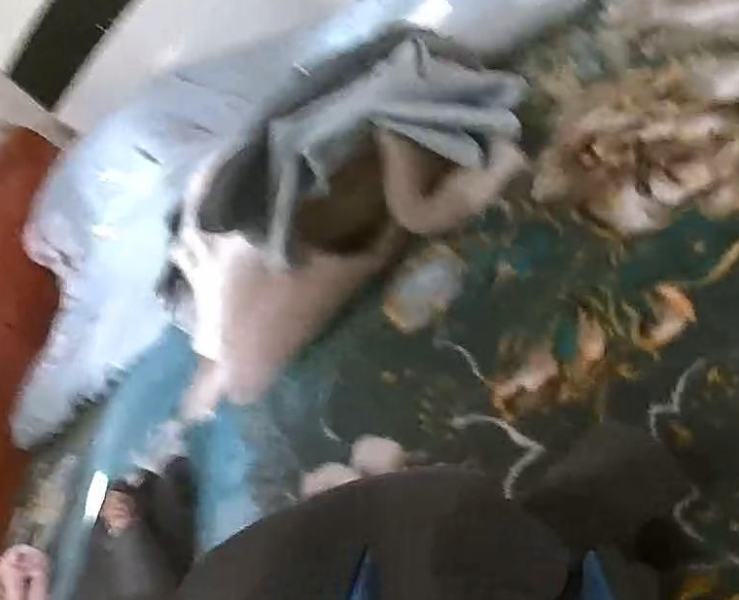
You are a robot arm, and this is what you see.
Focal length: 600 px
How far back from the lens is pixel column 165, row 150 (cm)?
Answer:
115.6
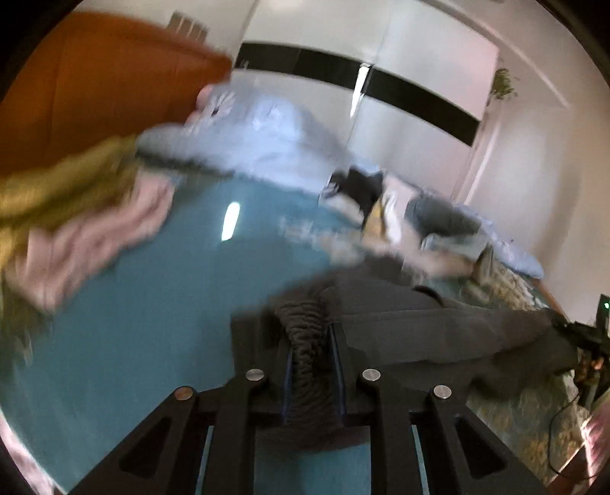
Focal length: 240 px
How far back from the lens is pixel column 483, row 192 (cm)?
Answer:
221.2
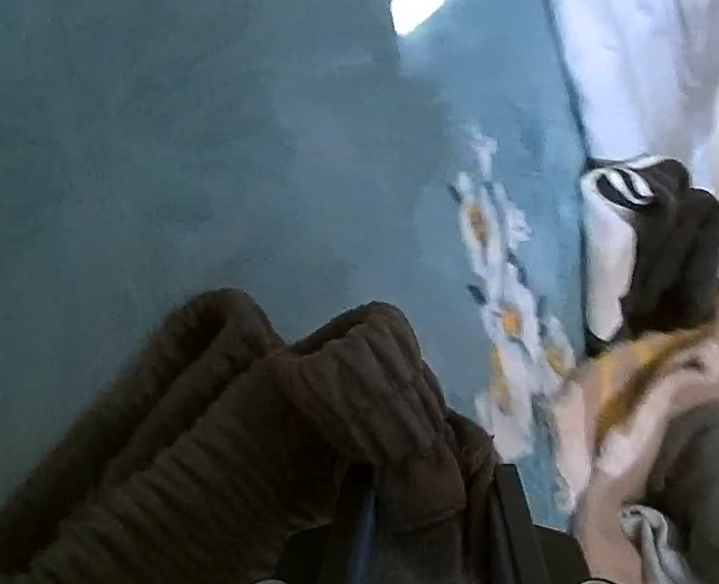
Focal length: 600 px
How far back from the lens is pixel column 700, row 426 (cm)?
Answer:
48.1
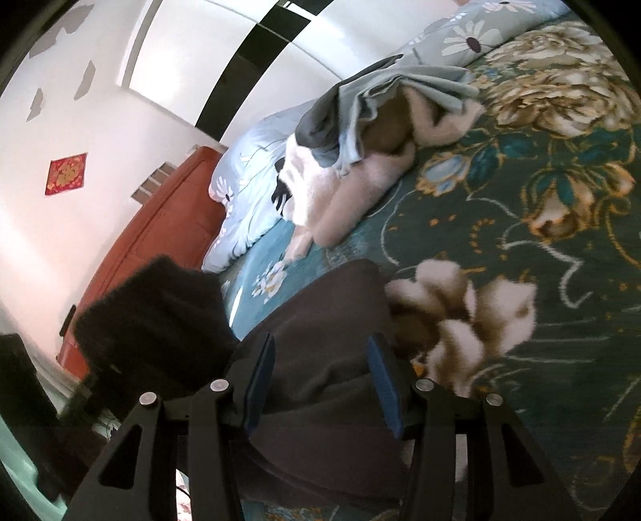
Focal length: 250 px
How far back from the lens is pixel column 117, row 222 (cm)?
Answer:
112.8
